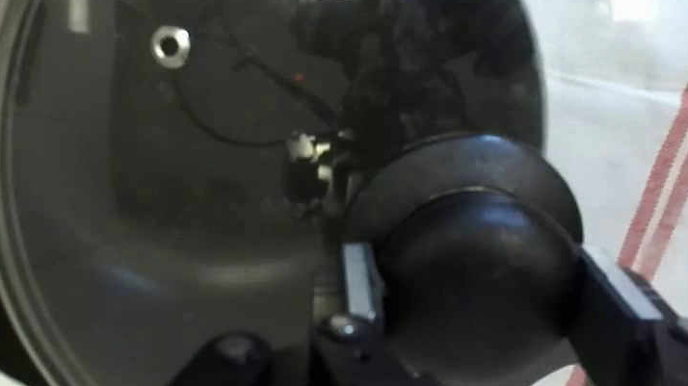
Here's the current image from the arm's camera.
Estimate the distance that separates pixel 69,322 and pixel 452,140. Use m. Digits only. 0.115
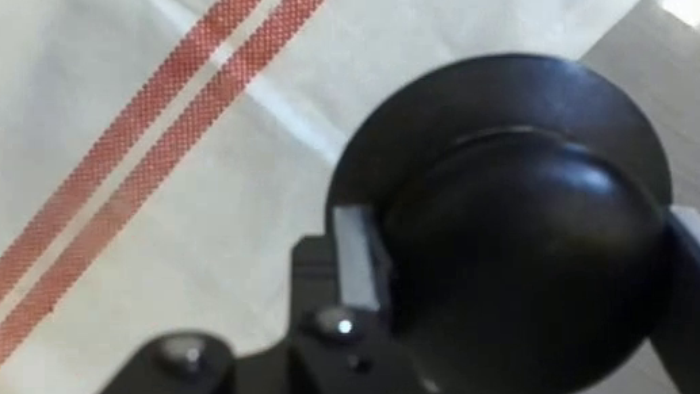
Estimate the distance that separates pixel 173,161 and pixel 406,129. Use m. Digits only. 0.165
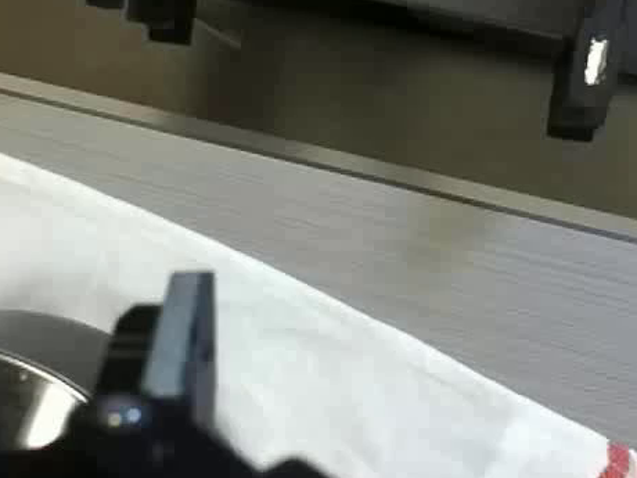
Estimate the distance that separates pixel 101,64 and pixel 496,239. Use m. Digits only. 0.958
